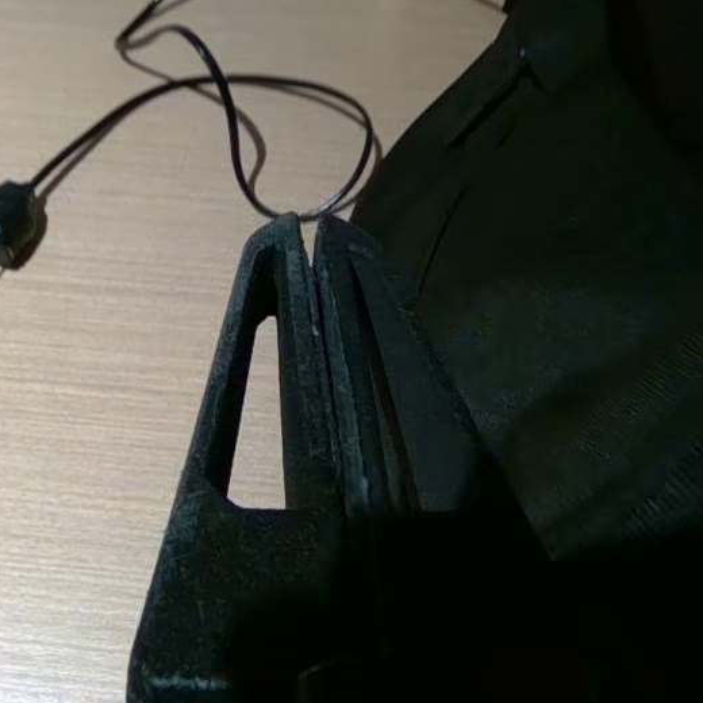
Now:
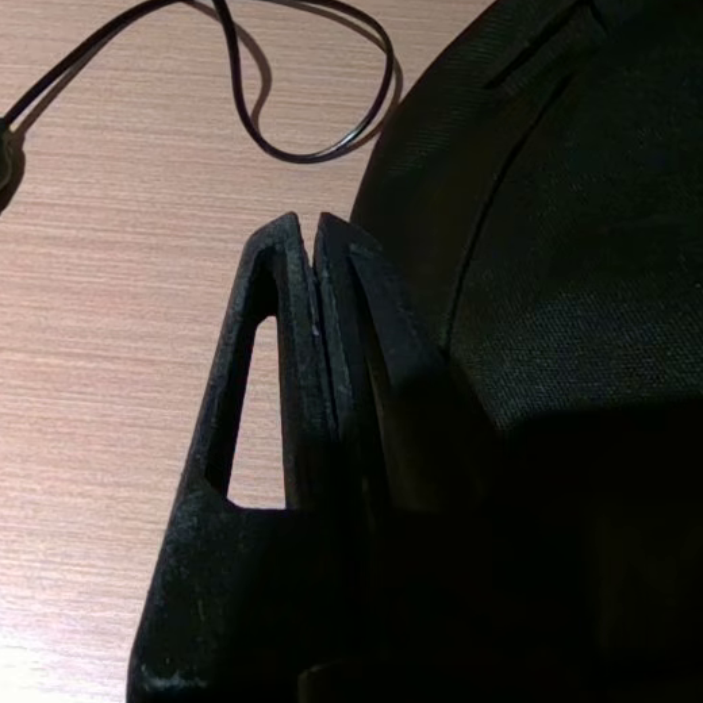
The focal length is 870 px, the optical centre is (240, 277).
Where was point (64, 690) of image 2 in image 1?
[76, 679]
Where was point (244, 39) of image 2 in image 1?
[242, 119]
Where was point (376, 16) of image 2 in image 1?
[358, 99]
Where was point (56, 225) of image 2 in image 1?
[74, 274]
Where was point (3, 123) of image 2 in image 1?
[29, 187]
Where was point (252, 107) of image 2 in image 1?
[249, 175]
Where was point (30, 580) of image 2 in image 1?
[47, 582]
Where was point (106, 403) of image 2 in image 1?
[117, 427]
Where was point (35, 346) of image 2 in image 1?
[55, 378]
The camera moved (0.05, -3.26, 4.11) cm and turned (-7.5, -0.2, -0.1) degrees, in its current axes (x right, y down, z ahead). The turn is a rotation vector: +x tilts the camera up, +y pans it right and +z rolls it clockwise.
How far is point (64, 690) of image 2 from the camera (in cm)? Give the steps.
In image 1: (76, 679)
Lens distortion: small
Without the rotation = (76, 679) rotated by (7.5, 0.2, 0.1) degrees = (87, 548)
Shift in y = 548 − 690 = -142 px
Pixels from centre = 548 − 277 = 271 px
Depth = (focal length × move down − pixels from centre × move ahead) ÷ shift = (870 × (-3.26) − 271 × 4.11) ÷ (-142) = (-2836.2 − 1113.81) ÷ (-142) = -3950.01 ÷ (-142) = 27.8 cm
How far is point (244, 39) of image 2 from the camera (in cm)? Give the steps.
In image 1: (242, 119)
Lens distortion: small
Without the rotation = (242, 119) rotated by (7.5, 0.2, 0.1) degrees = (246, -2)
Shift in y = -2 − 39 = -41 px
Pixels from centre = -2 − 277 = -279 px
Depth = (focal length × move down − pixels from centre × move ahead) ÷ shift = (870 × (-3.26) − (-279) × 4.11) ÷ (-41) = (-2836.2 − (-1146.69)) ÷ (-41) = -1689.51 ÷ (-41) = 41.2 cm
